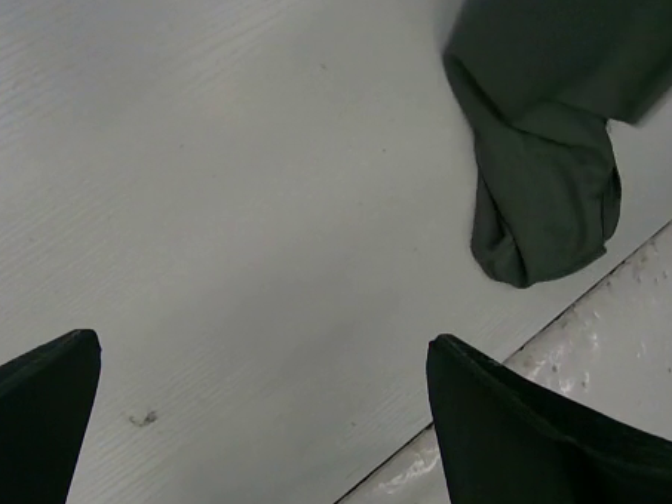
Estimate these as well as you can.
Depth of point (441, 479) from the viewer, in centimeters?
44.8

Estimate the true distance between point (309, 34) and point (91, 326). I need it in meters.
0.226

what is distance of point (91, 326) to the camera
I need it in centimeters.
33.2

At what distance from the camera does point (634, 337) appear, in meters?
0.517

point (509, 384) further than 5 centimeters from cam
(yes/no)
Yes.

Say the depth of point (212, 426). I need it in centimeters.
36.9

